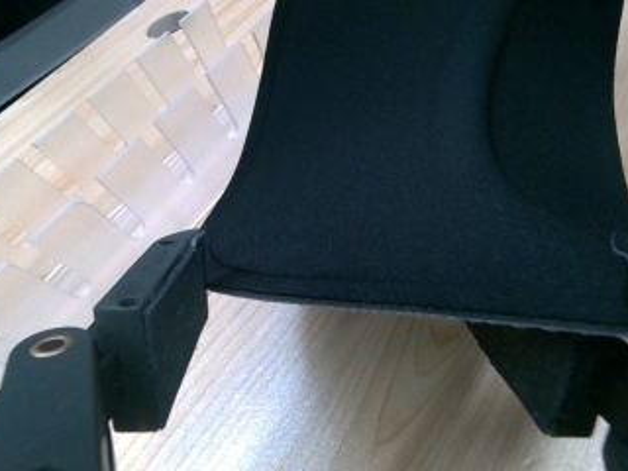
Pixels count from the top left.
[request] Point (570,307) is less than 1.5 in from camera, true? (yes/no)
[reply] No.
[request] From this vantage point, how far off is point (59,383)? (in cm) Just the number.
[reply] 6.5
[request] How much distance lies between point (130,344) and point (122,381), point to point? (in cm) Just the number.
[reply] 0.8
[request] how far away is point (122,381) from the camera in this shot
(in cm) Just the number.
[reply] 8.0
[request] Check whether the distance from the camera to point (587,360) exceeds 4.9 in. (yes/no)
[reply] No.
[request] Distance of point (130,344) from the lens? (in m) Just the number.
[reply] 0.079
